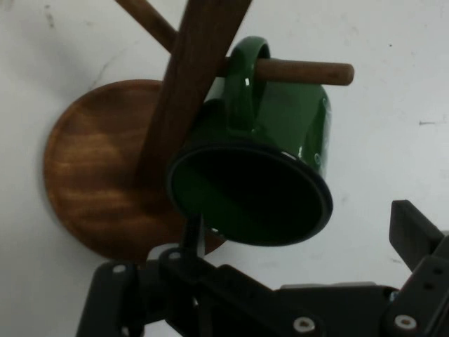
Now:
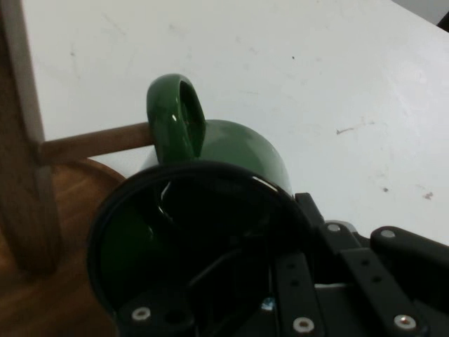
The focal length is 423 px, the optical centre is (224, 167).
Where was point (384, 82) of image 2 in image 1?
out of view
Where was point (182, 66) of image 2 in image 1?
[293, 36]
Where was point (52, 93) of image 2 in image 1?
hidden
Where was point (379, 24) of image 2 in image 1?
out of view
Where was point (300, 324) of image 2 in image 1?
on the gripper
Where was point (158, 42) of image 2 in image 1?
[276, 10]
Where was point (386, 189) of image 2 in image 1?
out of view
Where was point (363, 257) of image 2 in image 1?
on the gripper
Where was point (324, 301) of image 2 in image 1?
on the gripper
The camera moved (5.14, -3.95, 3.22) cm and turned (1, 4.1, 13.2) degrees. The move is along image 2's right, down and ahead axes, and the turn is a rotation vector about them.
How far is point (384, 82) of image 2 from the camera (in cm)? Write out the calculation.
In image 1: out of view, so can't triangulate
Depth by eye ≈ 51.6 cm
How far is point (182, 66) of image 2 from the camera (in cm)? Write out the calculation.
In image 1: (293, 36)
Lens distortion: small
Without the rotation = (293, 36) rotated by (-1, -4.1, -13.2) degrees = (232, 36)
Disparity in x = 232 - 182 = 50 px
Pixels from centre = 232 - 224 = 8 px
Depth = (focal length × move right - pixels from centre × move ahead) / disparity = (423 × 5.14 - 8 × 3.22) / 50 = (2174.22 - 25.76) / 50 = 2148.46 / 50 = 43.0 cm
